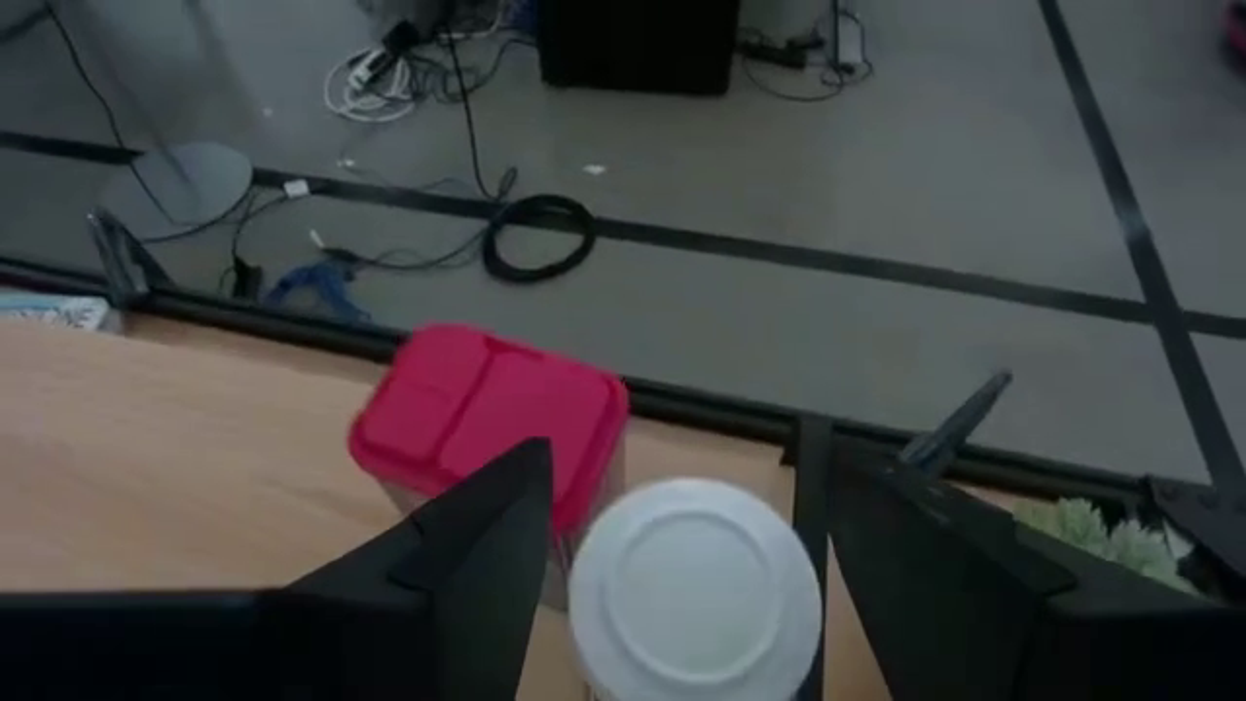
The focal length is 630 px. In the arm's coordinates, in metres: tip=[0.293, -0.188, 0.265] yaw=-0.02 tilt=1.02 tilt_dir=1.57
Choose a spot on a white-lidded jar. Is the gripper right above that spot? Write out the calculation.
White-lidded jar: pixel (694, 583)
Spot straight below the gripper: (685, 502)
Gap right in the image ≈ 0.000 m
Gap up in the image ≈ -0.016 m
Image right, in the arm's axes = (cos(yaw), sin(yaw)) = (cos(-0.02), sin(-0.02)) = (1.000, -0.020)
Image up, in the arm's axes = (-sin(yaw), cos(yaw)) = (0.020, 1.000)
Move = gap right × image right + gap up × image up = 0.000 × (1.000, -0.020) + (-0.016) × (0.020, 1.000) = (0.000, -0.016) m
Target = tip + move = (0.293, -0.188) + (0.000, -0.016) = (0.293, -0.204) m
Length of the move = √(0.000² + (-0.016)²) = 0.016 m
Lined up (within 0.02 m)? 0.016 < 0.02, so yes
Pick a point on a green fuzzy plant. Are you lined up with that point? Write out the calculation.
Green fuzzy plant: pixel (1065, 518)
Spot straight below the gripper: (685, 502)
Gap right in the image ≈ 0.171 m
Gap up in the image ≈ 0.056 m, ignoring height (the point only appears below the landing spot because of the viewpoint)
Image right, in the arm's axes = (cos(yaw), sin(yaw)) = (cos(-0.02), sin(-0.02)) = (1.000, -0.020)
Image up, in the arm's axes = (-sin(yaw), cos(yaw)) = (0.020, 1.000)
Move = gap right × image right + gap up × image up = 0.171 × (1.000, -0.020) + 0.056 × (0.020, 1.000) = (0.172, 0.053) m
Target = tip + move = (0.293, -0.188) + (0.172, 0.053) = (0.465, -0.135) m
Length of the move = √(0.172² + 0.053²) = 0.180 m
Lined up (within 0.02 m)? 0.180 ≥ 0.02, so no
